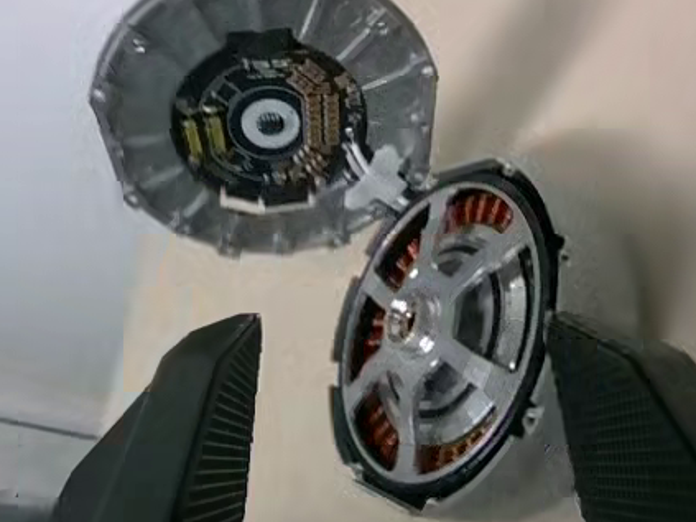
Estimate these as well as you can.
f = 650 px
In the real scene, pixel 502,66 and pixel 168,512 are separated by 8.2 inches, point to point.
Pixel 566,127 has a depth from the camera of 7.6 inches.
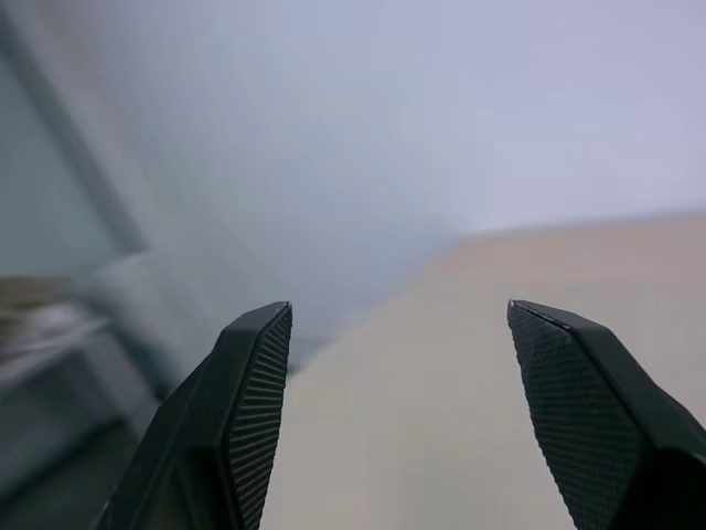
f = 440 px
In the real scene, pixel 368,102 and pixel 250,438 are separated by 32.9 inches, point to point.
Pixel 250,438 has a depth from the camera of 2.7 inches.
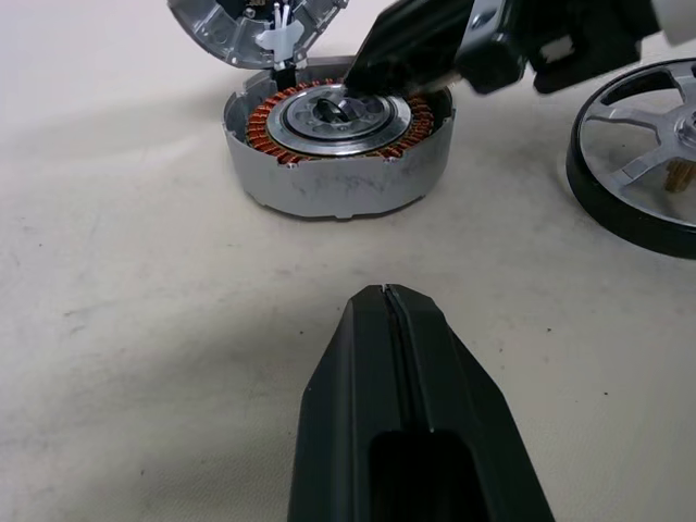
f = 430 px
In the real scene, pixel 225,169 and pixel 26,369 are separated by 4.3 inches, point to point.
Pixel 626,385 has a depth from the camera of 4.5 inches.
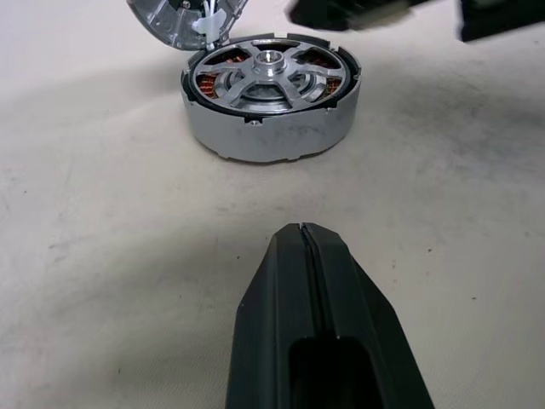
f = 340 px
In the real scene, pixel 524,187 and pixel 322,163 are separated by 3.6 inches, point to point.
Pixel 114,188 has a depth from the camera of 6.3 inches.
